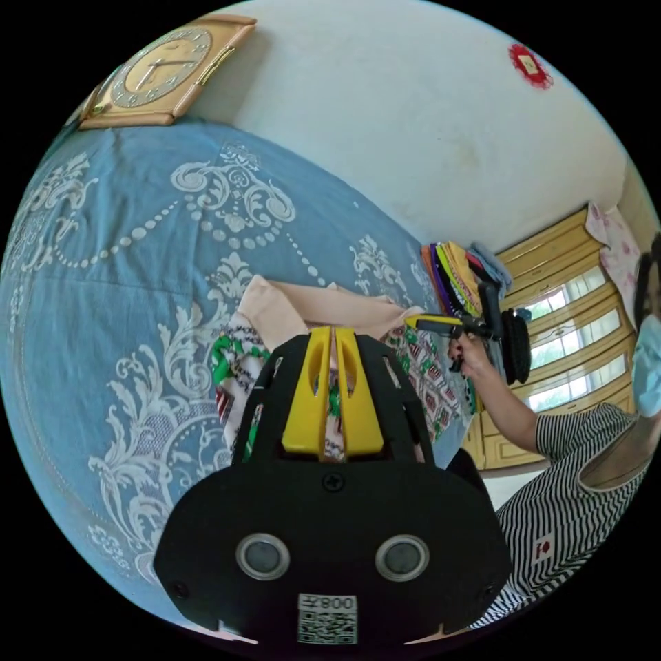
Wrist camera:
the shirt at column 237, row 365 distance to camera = 233mm
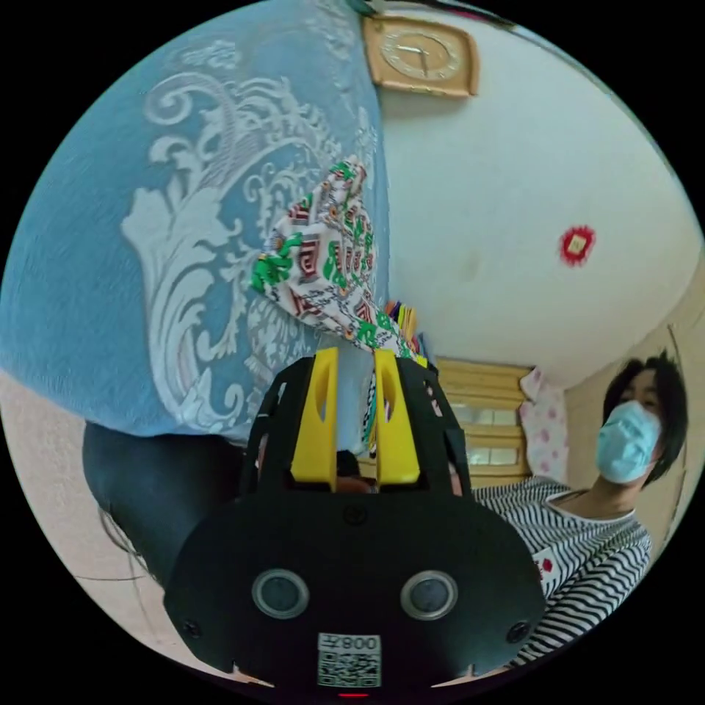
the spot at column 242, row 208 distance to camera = 138mm
